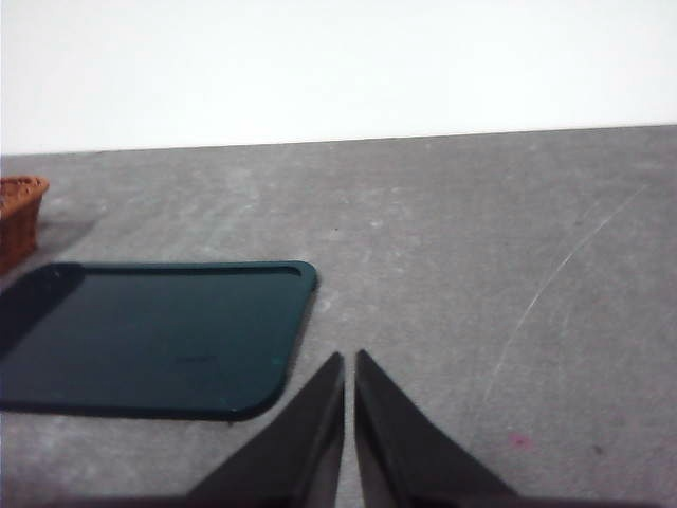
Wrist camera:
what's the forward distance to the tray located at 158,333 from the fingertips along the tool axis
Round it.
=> approx. 20cm
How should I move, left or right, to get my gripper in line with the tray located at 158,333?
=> left
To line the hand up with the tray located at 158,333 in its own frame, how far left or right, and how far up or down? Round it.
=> left 14cm; down 11cm
